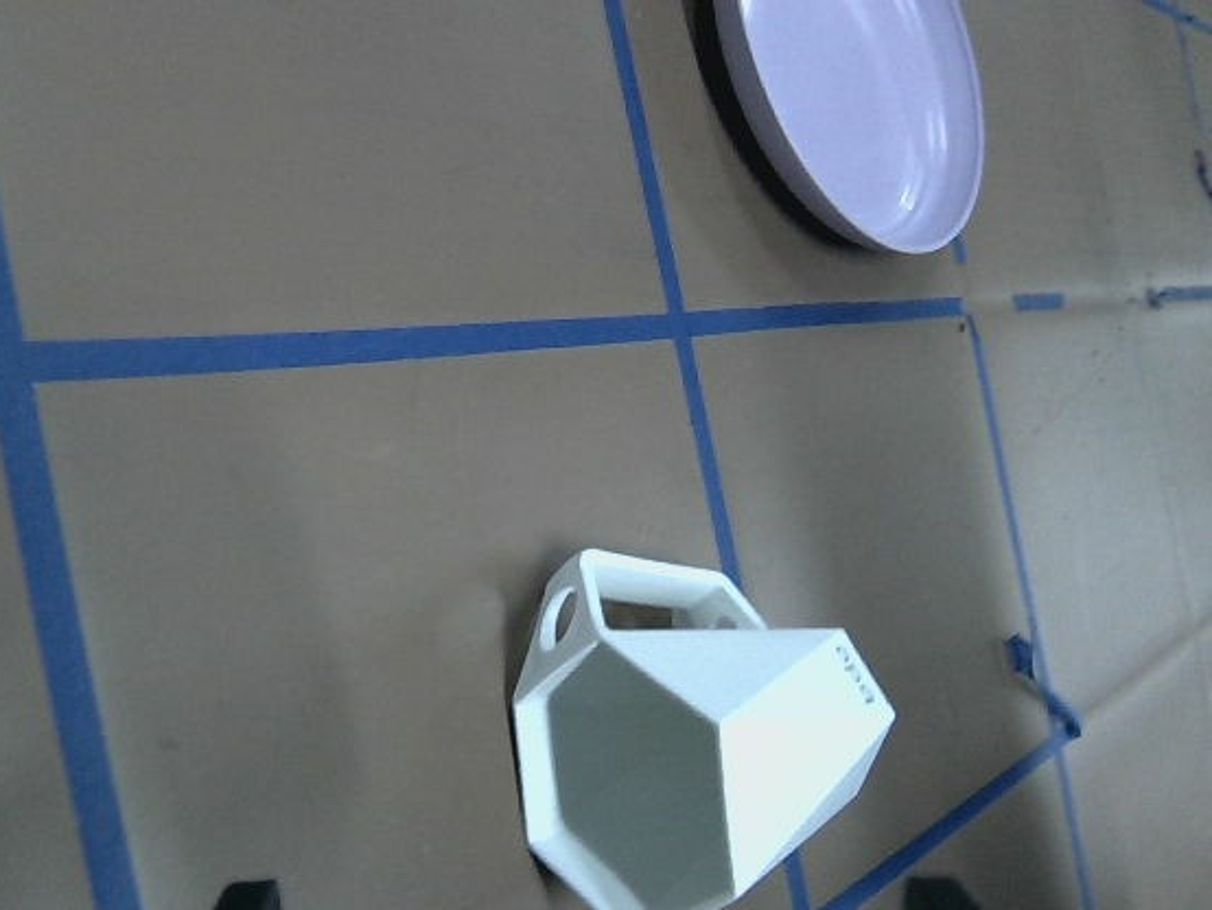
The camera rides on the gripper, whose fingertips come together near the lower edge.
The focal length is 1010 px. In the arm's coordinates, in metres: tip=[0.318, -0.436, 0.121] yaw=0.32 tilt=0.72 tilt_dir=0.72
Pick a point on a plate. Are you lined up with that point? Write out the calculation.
Plate: at (858, 92)
Going straight down, the gripper lands at: (256, 819)
Offset right in the image ≈ 0.294 m
Offset up in the image ≈ 0.314 m
Image right, in the arm's axes = (cos(yaw), sin(yaw)) = (cos(0.32), sin(0.32)) = (0.949, 0.315)
Image up, in the arm's axes = (-sin(yaw), cos(yaw)) = (-0.315, 0.949)
Move = offset right · image right + offset up · image up = 0.294 · (0.949, 0.315) + 0.314 · (-0.315, 0.949) = (0.180, 0.391) m
Goal = tip + move = (0.318, -0.436) + (0.180, 0.391) = (0.498, -0.045) m
Distance to move = √(0.180² + 0.391²) = 0.430 m
Lined up (within 0.02 m)? 0.430 ≥ 0.02, so no
